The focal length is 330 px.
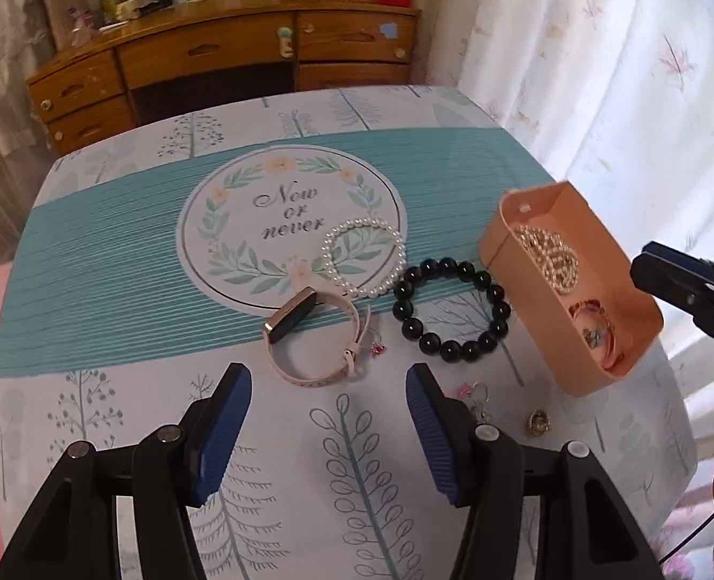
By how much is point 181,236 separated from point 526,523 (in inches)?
13.98

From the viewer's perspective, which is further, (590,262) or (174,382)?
(590,262)

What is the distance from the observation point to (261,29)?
62.8 centimetres

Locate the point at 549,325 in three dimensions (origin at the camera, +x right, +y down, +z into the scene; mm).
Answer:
(144, 27, 214)

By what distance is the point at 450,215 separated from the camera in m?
0.30

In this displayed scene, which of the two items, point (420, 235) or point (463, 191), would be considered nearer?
point (420, 235)

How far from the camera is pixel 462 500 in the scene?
0.07 meters

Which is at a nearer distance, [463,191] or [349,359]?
[349,359]

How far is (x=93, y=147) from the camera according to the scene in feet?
1.06

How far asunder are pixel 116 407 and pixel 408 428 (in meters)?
0.20

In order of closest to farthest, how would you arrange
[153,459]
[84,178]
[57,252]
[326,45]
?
[153,459], [57,252], [84,178], [326,45]

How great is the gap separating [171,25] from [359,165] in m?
0.75

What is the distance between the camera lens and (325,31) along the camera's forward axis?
67.4 cm

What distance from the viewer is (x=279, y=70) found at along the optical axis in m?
0.75

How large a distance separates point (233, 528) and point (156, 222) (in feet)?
0.86

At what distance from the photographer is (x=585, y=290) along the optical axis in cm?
26.7

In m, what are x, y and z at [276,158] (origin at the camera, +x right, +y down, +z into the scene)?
(-0.083, -0.139, 0.319)

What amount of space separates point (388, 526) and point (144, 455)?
16.0cm

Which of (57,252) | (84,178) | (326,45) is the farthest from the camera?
(326,45)

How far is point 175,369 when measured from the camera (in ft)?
0.65

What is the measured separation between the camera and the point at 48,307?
0.20 meters

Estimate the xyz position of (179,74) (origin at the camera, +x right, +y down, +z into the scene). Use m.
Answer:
(-0.477, -0.595, 0.664)

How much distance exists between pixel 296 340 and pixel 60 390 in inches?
7.90
